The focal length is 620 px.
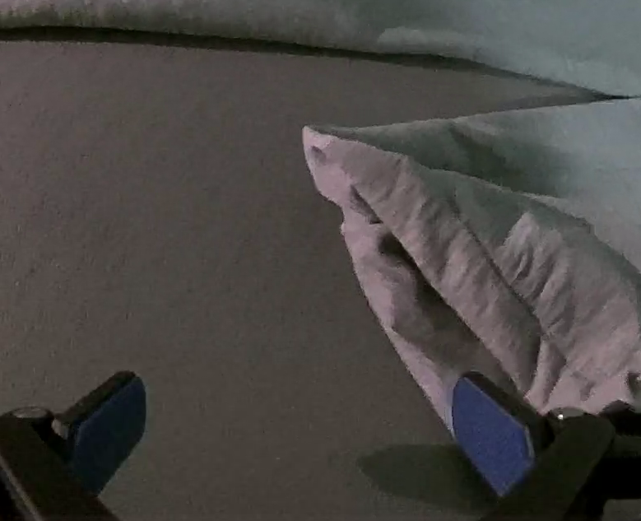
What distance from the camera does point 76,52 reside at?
0.238 meters

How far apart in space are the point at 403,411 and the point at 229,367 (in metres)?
0.073

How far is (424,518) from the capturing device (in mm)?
226

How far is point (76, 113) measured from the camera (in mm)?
228

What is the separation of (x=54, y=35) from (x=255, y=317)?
147 millimetres

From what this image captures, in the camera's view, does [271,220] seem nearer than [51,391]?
No

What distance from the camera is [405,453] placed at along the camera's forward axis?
236 mm

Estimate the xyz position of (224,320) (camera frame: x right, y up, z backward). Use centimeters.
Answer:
(-3.6, -2.2, -22.9)

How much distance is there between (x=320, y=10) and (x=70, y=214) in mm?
165

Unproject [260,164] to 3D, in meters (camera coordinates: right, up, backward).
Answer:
(-0.025, 0.041, -0.261)

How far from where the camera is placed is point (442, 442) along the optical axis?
24.4 centimetres

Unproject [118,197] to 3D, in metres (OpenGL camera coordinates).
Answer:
(-0.076, 0.023, -0.224)

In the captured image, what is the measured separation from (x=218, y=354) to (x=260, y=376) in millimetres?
18

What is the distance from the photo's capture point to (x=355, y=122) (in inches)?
11.63

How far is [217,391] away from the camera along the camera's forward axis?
0.217m

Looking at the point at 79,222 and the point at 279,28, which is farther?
the point at 279,28

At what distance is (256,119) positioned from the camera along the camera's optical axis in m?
0.269

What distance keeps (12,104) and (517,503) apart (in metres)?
0.224

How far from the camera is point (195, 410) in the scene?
0.210 meters

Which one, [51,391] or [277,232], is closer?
[51,391]

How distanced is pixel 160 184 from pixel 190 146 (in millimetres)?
24
